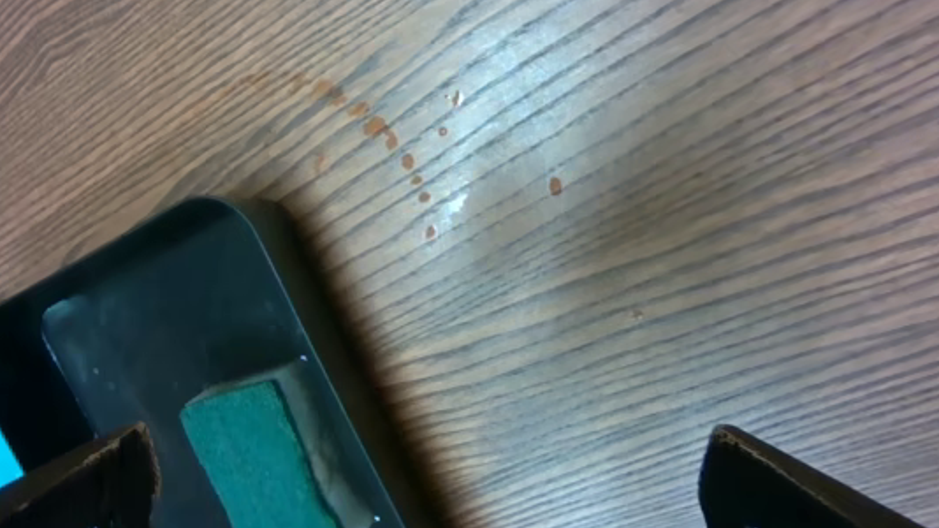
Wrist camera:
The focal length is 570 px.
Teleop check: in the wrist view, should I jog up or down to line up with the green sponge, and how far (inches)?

About 5.1 in down.

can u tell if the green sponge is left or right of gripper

left

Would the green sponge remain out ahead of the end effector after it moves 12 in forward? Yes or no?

no

